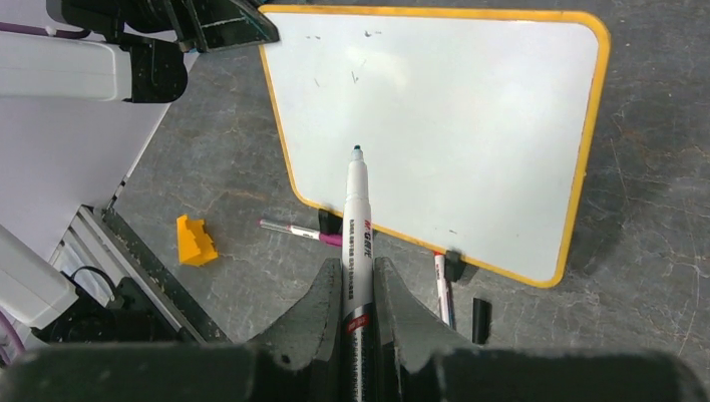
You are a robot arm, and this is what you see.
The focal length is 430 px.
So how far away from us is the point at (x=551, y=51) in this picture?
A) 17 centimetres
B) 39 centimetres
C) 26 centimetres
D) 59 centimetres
C
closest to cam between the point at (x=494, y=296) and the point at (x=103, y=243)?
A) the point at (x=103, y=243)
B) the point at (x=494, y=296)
B
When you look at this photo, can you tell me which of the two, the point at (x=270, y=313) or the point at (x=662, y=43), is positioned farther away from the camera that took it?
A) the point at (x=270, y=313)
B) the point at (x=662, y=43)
A
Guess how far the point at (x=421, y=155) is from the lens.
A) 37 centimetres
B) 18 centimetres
A
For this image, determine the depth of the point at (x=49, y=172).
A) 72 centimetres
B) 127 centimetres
A
